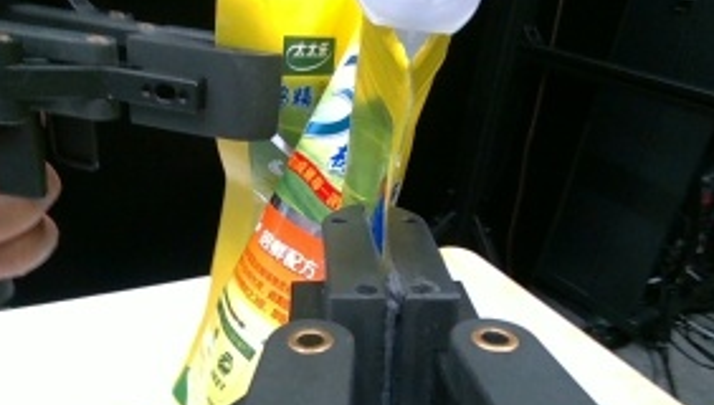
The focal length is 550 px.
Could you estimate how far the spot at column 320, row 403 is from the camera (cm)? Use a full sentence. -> By my estimate, the spot at column 320, row 403 is 6 cm from the camera.
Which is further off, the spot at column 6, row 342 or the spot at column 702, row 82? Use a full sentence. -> Out of the spot at column 6, row 342 and the spot at column 702, row 82, the one further from the camera is the spot at column 702, row 82.
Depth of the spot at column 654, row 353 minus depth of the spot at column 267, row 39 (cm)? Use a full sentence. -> The distance from the camera to the spot at column 654, row 353 minus the distance to the spot at column 267, row 39 comes out to 141 cm.
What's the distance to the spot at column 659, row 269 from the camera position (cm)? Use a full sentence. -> The depth of the spot at column 659, row 269 is 152 cm.
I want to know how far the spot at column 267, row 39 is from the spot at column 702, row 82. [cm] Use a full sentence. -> The straight-line distance between the spot at column 267, row 39 and the spot at column 702, row 82 is 141 cm.
